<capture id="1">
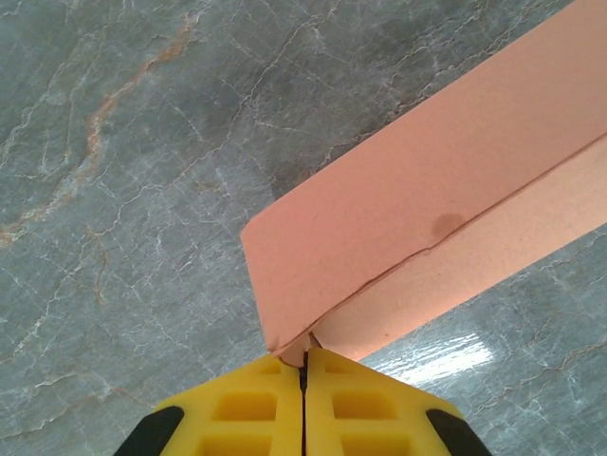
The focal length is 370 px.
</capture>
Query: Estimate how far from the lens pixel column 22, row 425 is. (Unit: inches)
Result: 8.4 in
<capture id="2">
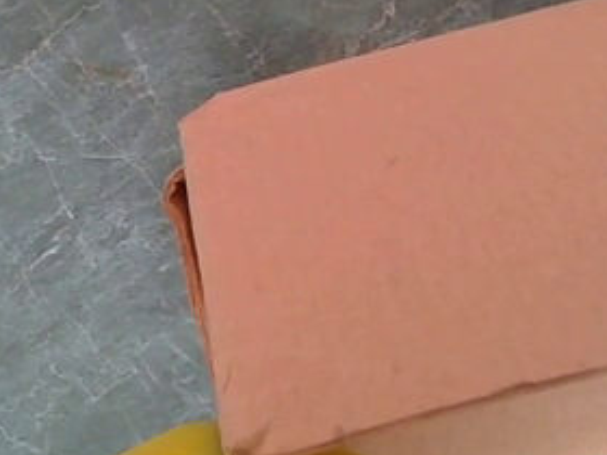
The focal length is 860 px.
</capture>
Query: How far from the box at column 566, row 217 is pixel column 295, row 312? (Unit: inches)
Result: 1.1 in
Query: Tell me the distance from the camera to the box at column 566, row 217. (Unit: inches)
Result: 3.3 in
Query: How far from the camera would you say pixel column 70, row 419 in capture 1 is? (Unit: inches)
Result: 8.4 in
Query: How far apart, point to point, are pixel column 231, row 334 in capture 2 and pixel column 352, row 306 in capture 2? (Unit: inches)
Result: 0.5 in
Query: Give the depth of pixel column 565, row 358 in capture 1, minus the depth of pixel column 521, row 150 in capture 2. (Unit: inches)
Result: 4.8 in
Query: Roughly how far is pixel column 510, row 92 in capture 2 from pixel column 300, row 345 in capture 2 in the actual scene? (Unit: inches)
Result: 1.4 in
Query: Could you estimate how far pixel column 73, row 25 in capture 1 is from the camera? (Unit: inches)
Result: 7.4 in
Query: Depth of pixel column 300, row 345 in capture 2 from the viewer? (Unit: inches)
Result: 3.2 in
